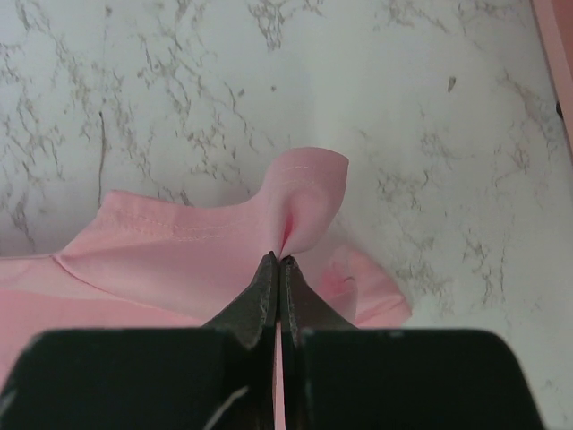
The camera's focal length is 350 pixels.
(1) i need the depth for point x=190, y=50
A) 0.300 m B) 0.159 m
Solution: A) 0.300 m
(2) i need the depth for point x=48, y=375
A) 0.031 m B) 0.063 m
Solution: A) 0.031 m
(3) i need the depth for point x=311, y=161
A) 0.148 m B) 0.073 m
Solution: A) 0.148 m
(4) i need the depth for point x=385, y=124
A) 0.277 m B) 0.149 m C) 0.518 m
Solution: A) 0.277 m
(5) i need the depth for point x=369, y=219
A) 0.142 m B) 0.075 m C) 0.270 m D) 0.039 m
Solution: C) 0.270 m
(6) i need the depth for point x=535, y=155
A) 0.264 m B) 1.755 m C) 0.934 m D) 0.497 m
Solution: A) 0.264 m
